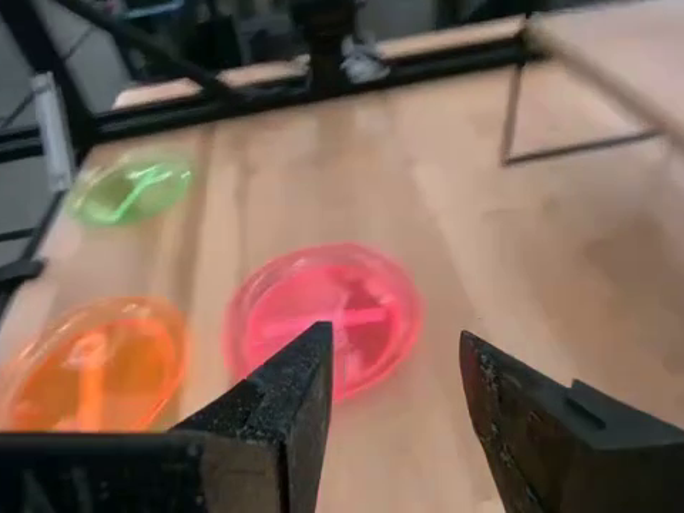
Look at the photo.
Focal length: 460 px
Relative to where the jaws point in the wrist view, the orange plate at (101, 369) is 15.4 centimetres down.
The horizontal offset in the image from the tool tip to the orange plate at (101, 369) is 20.3 centimetres to the left.
